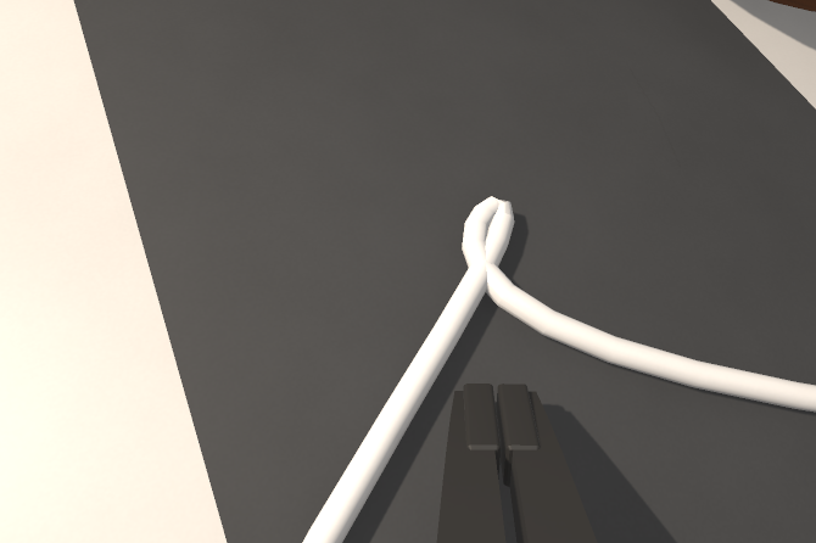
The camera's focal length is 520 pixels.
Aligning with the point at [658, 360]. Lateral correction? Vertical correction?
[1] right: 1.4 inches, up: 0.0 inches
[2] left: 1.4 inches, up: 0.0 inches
1
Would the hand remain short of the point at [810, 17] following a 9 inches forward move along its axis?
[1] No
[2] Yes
1
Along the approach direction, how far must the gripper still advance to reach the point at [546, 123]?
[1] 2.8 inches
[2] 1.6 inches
1
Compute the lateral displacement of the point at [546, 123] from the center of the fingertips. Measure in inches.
Right: 0.7 inches
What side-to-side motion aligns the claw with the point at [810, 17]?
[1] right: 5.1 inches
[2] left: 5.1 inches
1
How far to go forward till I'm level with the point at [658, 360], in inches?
0.5 inches
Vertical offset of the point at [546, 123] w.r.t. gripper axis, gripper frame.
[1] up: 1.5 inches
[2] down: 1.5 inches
1
